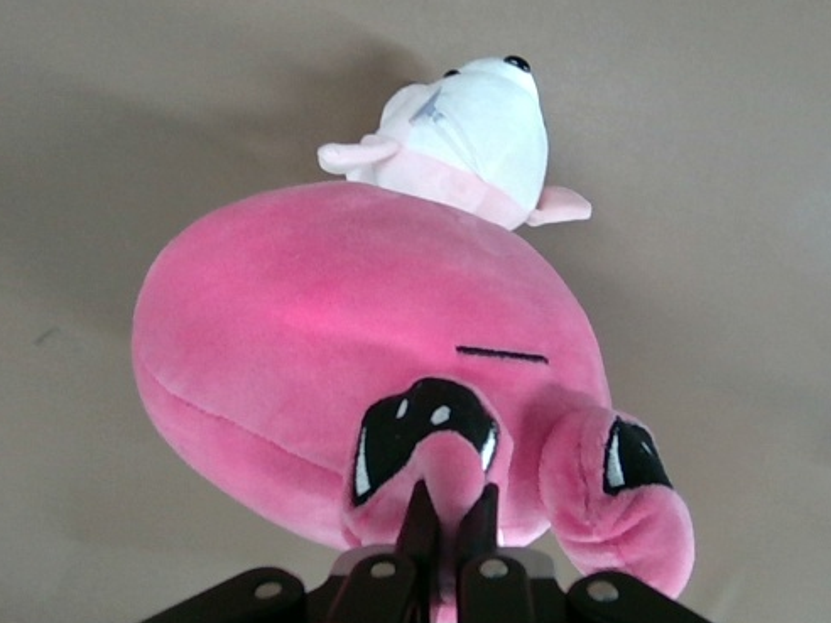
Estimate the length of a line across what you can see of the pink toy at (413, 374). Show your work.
Physical span ≈ 14.3 cm
Endpoints: (134, 334), (610, 403)
Span in pixels = √((610 − 134)² + (403 − 334)²) = 481 px
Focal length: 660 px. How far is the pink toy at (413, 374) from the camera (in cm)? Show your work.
Distance from the camera = focal length × physical span / span in pixels = 660 × 14.3 / 481 = 19.6 cm
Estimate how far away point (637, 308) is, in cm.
63.0
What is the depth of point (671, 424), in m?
0.699
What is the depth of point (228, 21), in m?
0.433
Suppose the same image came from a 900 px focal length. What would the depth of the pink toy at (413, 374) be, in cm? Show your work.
Distance from the camera = focal length × physical span / span in pixels = 900 × 14.3 / 481 = 26.8 cm
